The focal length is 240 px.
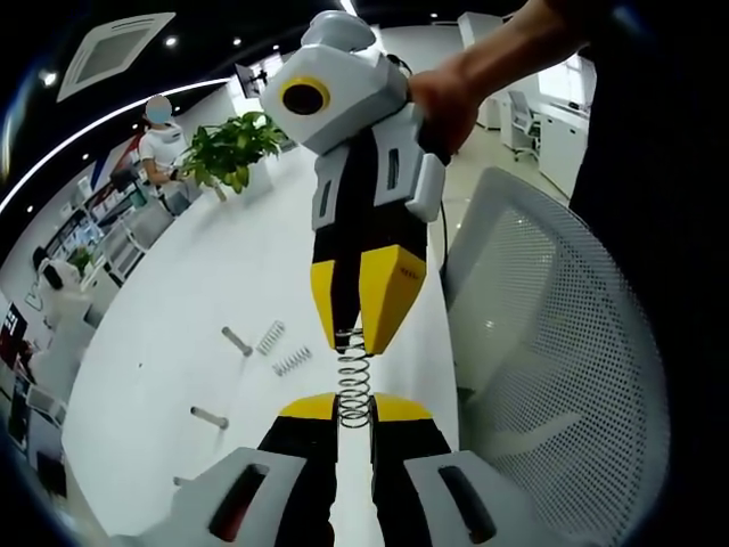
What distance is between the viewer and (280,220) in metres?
0.563

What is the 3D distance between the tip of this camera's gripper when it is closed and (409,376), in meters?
0.143

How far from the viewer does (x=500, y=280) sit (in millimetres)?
243

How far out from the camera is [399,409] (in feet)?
0.285

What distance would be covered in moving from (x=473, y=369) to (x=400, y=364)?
3.67 inches

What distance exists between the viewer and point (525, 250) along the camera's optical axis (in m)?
0.201

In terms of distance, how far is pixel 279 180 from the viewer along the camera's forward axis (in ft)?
2.659

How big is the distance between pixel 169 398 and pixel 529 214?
55.1 centimetres

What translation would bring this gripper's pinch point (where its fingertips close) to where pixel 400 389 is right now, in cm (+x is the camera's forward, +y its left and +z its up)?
(11.9, -4.1, -5.1)

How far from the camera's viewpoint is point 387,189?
0.105m

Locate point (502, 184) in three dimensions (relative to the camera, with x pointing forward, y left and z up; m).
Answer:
(0.207, -0.153, 0.107)

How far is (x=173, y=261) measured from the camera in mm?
611

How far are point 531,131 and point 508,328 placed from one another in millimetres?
2864

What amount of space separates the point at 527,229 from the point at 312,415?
9.49 inches

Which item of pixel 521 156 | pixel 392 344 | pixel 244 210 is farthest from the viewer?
pixel 521 156

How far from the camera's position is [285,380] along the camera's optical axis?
0.887ft

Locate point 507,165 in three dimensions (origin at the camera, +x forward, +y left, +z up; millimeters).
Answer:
(2163, -1730, 1381)

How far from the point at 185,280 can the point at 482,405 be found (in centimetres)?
66.1

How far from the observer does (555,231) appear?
0.523 feet

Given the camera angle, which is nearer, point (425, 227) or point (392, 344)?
point (425, 227)

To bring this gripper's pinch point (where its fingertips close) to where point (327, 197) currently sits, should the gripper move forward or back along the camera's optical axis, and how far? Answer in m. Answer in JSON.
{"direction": "forward", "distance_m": 0.022}

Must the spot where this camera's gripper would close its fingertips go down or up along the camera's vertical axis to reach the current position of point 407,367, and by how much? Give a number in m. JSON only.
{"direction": "down", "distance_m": 0.032}

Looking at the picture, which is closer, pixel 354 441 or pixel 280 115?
pixel 280 115

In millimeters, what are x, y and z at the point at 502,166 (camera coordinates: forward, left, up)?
(2150, -1645, 1341)

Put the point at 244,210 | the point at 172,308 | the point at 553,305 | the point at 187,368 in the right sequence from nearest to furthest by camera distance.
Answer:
the point at 553,305
the point at 187,368
the point at 172,308
the point at 244,210

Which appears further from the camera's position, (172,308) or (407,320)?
(172,308)

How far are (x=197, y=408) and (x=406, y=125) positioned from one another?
0.318 m
